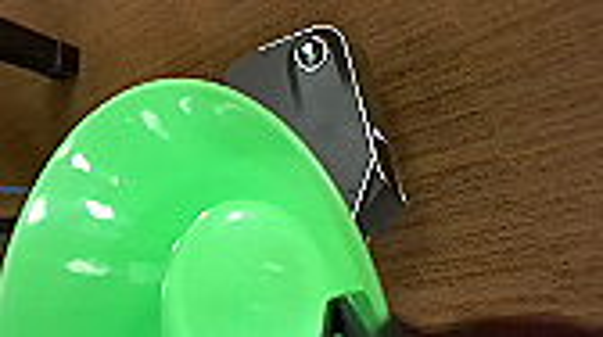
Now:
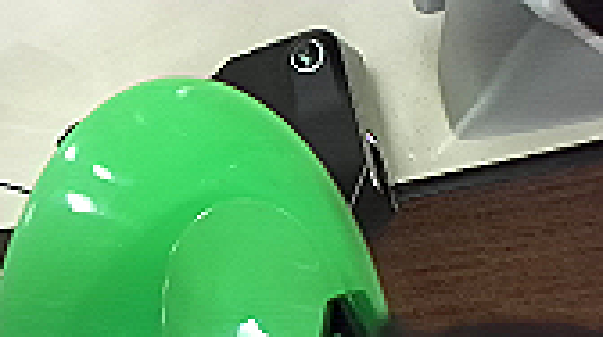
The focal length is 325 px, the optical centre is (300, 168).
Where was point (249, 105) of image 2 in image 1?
[251, 106]
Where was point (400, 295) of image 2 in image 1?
[412, 287]
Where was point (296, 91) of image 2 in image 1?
[301, 88]
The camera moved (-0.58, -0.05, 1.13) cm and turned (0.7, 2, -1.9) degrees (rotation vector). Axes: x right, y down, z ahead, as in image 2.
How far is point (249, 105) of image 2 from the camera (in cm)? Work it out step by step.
In image 1: (251, 106)
Lens distortion: small
Corrected for the turn = (251, 106) rotated by (-0.7, -2, 1.9) degrees = (241, 108)
Parallax in x = 241 - 249 = -8 px, too small to triangulate
Estimated depth: about 16.8 cm
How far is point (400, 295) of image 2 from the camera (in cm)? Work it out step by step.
In image 1: (412, 287)
Lens distortion: small
Corrected for the turn = (412, 287) rotated by (-0.7, -2, 1.9) degrees = (396, 294)
Parallax in x = 396 - 400 = -4 px, too small to triangulate
Estimated depth: about 75.1 cm
